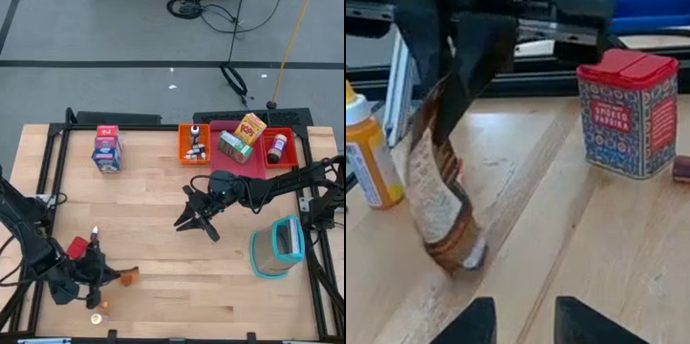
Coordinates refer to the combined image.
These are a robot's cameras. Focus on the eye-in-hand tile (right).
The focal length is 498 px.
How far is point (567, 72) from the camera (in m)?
0.540
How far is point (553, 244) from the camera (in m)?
0.349
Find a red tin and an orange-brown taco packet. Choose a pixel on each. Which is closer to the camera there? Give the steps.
Red tin: at (626, 106), depth ≈ 35.9 cm
Orange-brown taco packet: at (440, 183), depth ≈ 31.2 cm
Compare the depths: 31.2 < 35.9
Closer: orange-brown taco packet
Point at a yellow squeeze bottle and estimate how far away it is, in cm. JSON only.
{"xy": [365, 146], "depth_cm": 40.4}
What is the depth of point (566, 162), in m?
0.431
